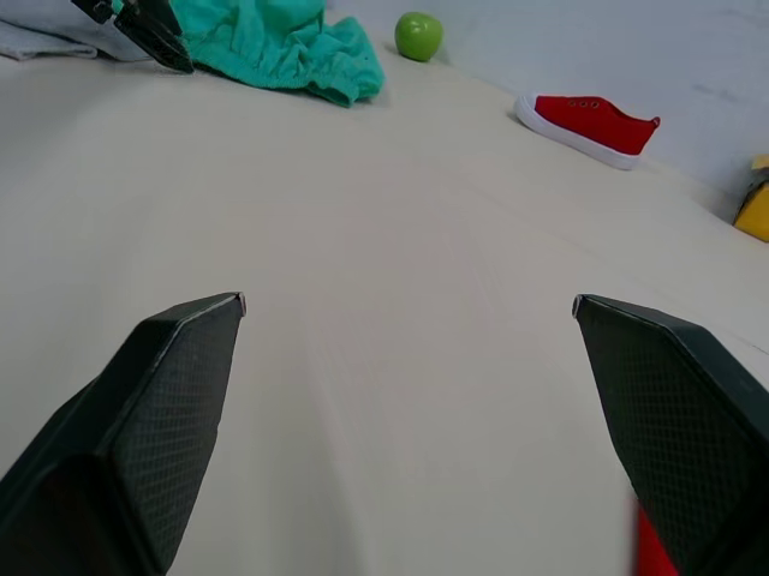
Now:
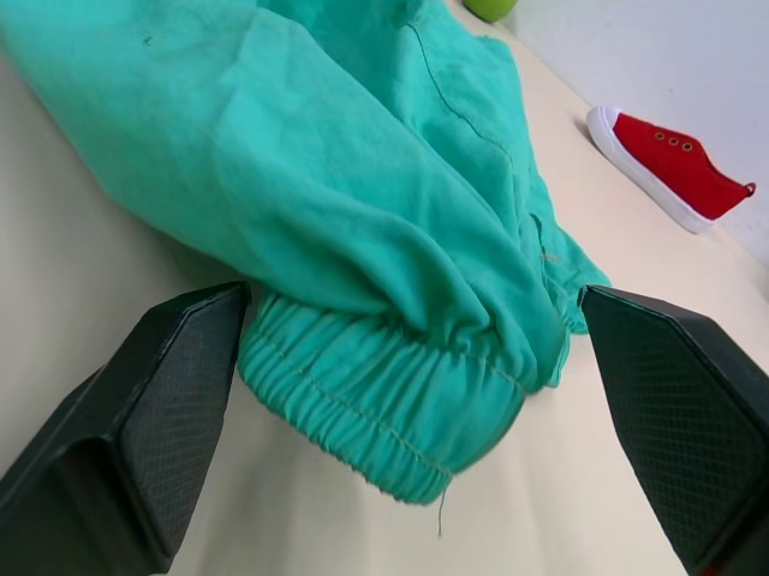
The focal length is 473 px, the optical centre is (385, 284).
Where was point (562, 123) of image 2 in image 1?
[497, 117]
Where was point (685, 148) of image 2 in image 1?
[593, 106]
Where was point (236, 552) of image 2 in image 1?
[278, 330]
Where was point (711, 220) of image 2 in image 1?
[636, 155]
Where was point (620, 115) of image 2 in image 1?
[538, 98]
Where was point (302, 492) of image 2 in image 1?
[308, 311]
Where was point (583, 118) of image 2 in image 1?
[512, 109]
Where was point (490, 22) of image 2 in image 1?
[424, 60]
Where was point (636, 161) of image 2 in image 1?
[560, 128]
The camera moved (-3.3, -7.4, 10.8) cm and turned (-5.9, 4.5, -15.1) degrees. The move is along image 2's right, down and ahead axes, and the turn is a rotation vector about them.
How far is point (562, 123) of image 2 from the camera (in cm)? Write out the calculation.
In image 1: (497, 117)
Lens distortion: small
With the camera's turn undone = (497, 117) rotated by (5.9, -4.5, 15.1) degrees = (509, 96)
Shift in x = 509 - 562 = -53 px
Pixels from centre = 509 - 385 = 124 px
Depth = (focal length · move right - pixels from centre · move ahead) / shift = (473 · (-3.3) - 124 · 10.8) / (-53) = (-1560.9 - 1339.2) / (-53) = -2900.1 / (-53) = 54.7 cm
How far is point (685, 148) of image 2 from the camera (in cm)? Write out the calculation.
In image 1: (593, 106)
Lens distortion: small
With the camera's turn undone = (593, 106) rotated by (5.9, -4.5, 15.1) degrees = (602, 113)
Shift in x = 602 - 685 = -83 px
Pixels from centre = 602 - 385 = 217 px
Depth = (focal length · move right - pixels from centre · move ahead) / shift = (473 · (-3.3) - 217 · 10.8) / (-83) = (-1560.9 - 2343.6) / (-83) = -3904.5 / (-83) = 47.0 cm
